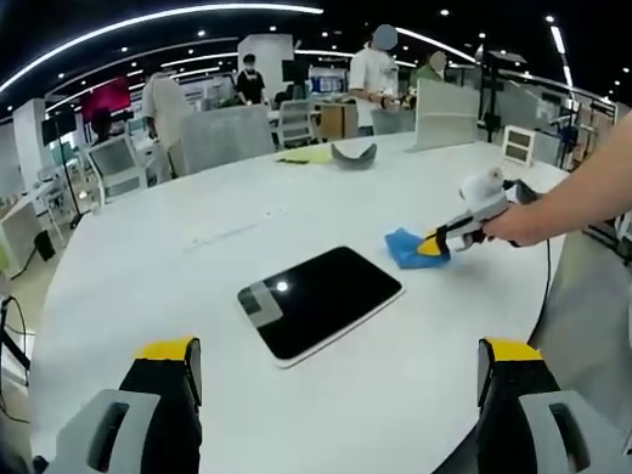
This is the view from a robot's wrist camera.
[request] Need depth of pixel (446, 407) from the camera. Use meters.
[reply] It's about 0.223 m away.
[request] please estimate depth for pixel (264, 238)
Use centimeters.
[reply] 55.3 cm from the camera.
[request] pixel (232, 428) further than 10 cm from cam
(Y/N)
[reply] Y
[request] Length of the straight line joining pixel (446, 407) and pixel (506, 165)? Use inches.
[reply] ~49.7 in
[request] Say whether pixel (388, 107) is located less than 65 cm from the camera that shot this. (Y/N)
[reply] N
